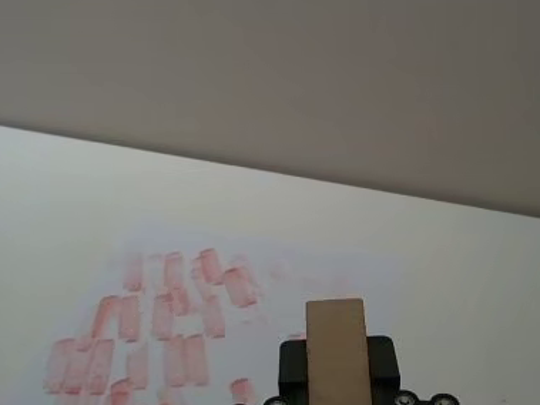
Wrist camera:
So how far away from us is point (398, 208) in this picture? approx. 474mm
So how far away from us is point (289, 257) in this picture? approx. 427mm
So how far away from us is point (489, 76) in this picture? approx. 419mm
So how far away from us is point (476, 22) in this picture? approx. 400mm
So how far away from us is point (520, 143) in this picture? approx. 440mm
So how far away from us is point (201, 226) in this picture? approx. 455mm
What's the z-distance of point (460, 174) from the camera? approx. 471mm
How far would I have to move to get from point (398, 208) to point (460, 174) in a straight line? approx. 62mm
